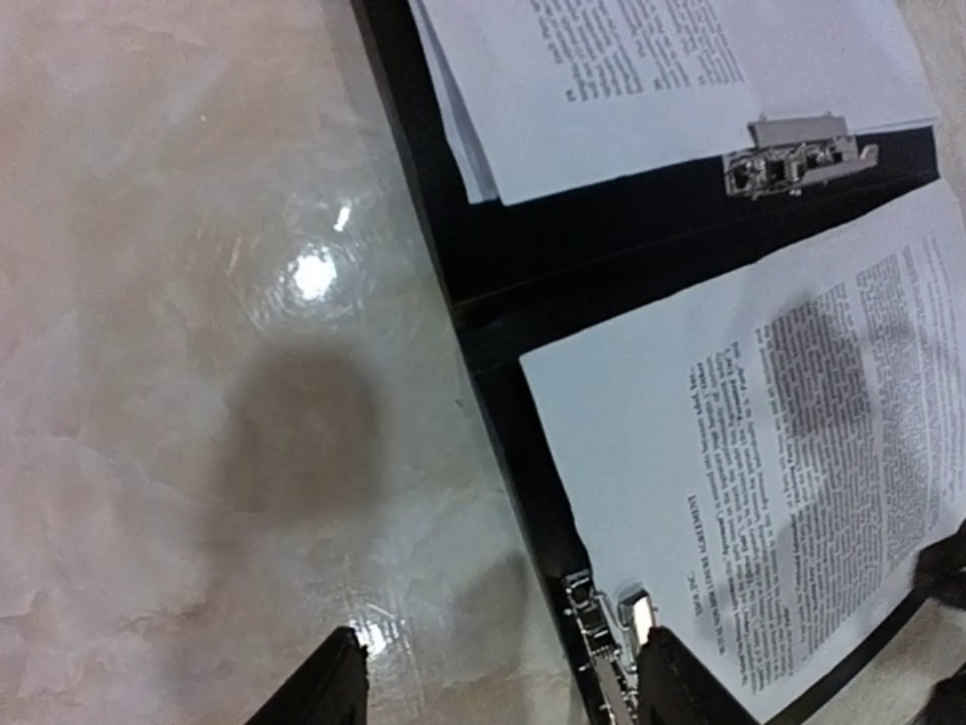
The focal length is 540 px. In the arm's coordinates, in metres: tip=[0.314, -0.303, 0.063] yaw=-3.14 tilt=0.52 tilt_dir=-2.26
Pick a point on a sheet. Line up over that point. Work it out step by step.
Sheet: at (766, 432)
Spot straight below the gripper: (424, 546)
Offset right in the picture ~ 0.133 m
Offset up in the picture ~ 0.027 m
Picture right, in the arm's axes = (cos(yaw), sin(yaw)) = (cos(-3.14), sin(-3.14)) = (-1.000, -0.002)
Picture up, in the arm's axes = (-sin(yaw), cos(yaw)) = (0.002, -1.000)
Move = offset right * picture right + offset up * picture up = 0.133 * (-1.000, -0.002) + 0.027 * (0.002, -1.000) = (-0.133, -0.027) m
Target = tip + move = (0.314, -0.303) + (-0.133, -0.027) = (0.181, -0.330) m
Length of the move = sqrt((-0.133)**2 + (-0.027)**2) = 0.136 m
Lined up already (within 0.02 m)? 0.136 >= 0.02, so no
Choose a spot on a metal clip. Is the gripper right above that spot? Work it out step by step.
Metal clip: at (798, 152)
Spot straight below the gripper: (424, 546)
Offset right in the picture ~ 0.162 m
Offset up in the picture ~ 0.148 m
Picture right, in the arm's axes = (cos(yaw), sin(yaw)) = (cos(-3.14), sin(-3.14)) = (-1.000, -0.002)
Picture up, in the arm's axes = (-sin(yaw), cos(yaw)) = (0.002, -1.000)
Move = offset right * picture right + offset up * picture up = 0.162 * (-1.000, -0.002) + 0.148 * (0.002, -1.000) = (-0.162, -0.148) m
Target = tip + move = (0.314, -0.303) + (-0.162, -0.148) = (0.152, -0.451) m
Length of the move = sqrt((-0.162)**2 + (-0.148)**2) = 0.219 m
Lined up (within 0.02 m)? 0.219 >= 0.02, so no
